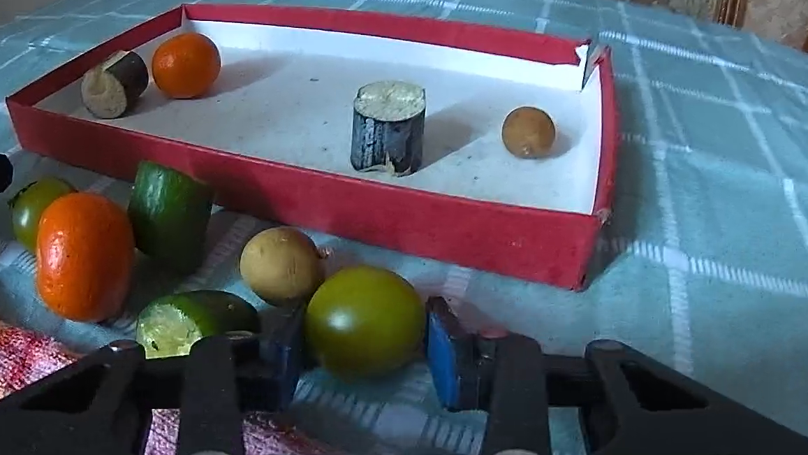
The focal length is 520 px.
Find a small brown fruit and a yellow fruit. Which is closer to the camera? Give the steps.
Small brown fruit: at (529, 133), depth: about 24.0 cm
Yellow fruit: at (279, 264), depth: about 16.2 cm
Depths: 16.2 < 24.0
Closer to the camera: yellow fruit
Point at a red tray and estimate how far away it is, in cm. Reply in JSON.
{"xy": [300, 196], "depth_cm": 19.6}
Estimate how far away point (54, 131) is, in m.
0.24
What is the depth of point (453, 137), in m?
0.27
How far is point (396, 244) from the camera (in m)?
0.20
